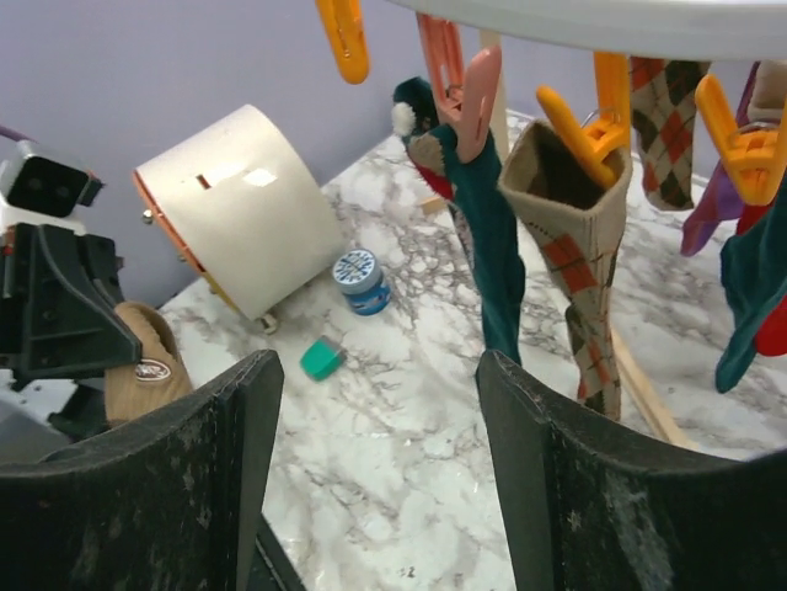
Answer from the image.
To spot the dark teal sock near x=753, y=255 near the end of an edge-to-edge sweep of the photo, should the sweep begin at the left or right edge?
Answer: left
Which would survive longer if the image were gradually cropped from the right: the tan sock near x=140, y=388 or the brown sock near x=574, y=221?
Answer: the tan sock
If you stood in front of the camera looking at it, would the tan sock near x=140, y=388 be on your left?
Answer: no
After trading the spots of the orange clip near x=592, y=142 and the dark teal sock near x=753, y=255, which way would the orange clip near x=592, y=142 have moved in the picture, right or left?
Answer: right
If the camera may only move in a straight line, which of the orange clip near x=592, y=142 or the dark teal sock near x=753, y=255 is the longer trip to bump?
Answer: the dark teal sock
